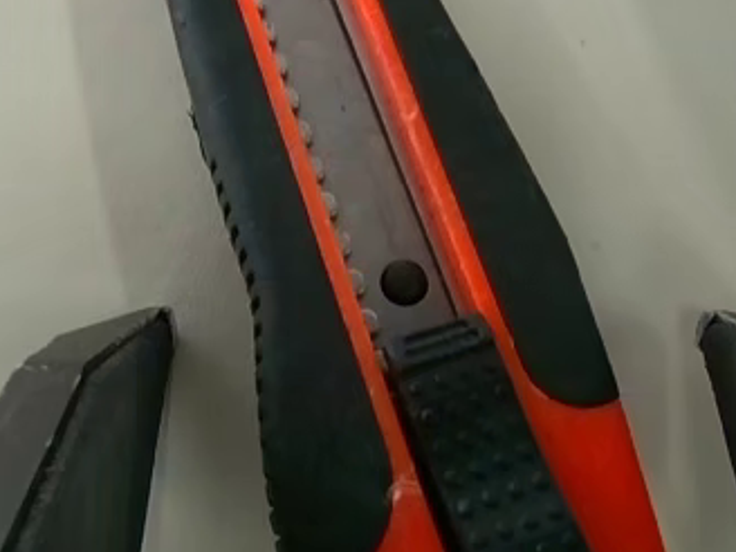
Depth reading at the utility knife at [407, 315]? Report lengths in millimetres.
about 91 millimetres
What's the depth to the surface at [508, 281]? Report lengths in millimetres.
about 90 millimetres
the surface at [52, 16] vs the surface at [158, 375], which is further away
the surface at [52, 16]
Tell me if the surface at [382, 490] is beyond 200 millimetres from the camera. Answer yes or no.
no
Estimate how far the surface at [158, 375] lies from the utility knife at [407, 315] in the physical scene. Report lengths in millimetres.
about 28 millimetres
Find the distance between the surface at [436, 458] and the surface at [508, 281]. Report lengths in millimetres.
about 20 millimetres
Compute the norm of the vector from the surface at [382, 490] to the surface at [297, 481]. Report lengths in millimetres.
about 8 millimetres
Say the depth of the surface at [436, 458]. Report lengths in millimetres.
about 81 millimetres
